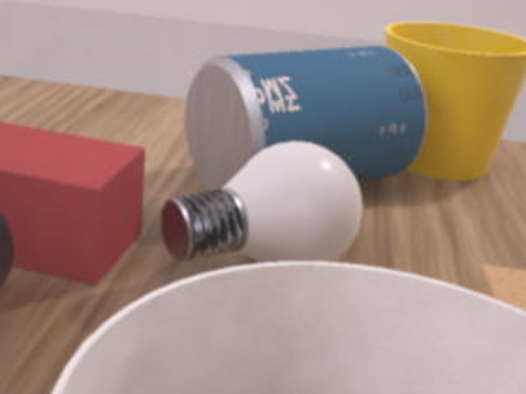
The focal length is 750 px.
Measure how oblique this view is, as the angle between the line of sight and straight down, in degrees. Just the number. 66
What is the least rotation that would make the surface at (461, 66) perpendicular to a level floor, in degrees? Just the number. 9
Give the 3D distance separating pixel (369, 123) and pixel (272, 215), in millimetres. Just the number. 105
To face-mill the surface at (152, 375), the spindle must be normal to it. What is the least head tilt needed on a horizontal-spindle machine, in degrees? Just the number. 2
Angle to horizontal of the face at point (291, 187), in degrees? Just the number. 49
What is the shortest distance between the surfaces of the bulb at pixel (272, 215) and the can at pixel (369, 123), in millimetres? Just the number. 7
